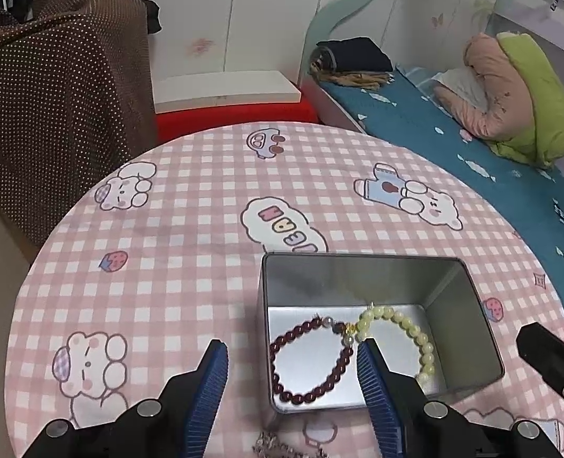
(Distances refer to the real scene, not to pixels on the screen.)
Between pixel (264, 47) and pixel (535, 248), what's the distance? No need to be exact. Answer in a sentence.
From pixel (264, 47) to pixel (535, 248) it is 55 in.

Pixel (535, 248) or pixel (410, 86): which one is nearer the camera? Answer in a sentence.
Out of pixel (535, 248) and pixel (410, 86), closest to the camera is pixel (535, 248).

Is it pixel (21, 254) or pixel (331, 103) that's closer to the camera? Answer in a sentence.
When pixel (21, 254) and pixel (331, 103) are compared by distance to the camera, the closer is pixel (21, 254).

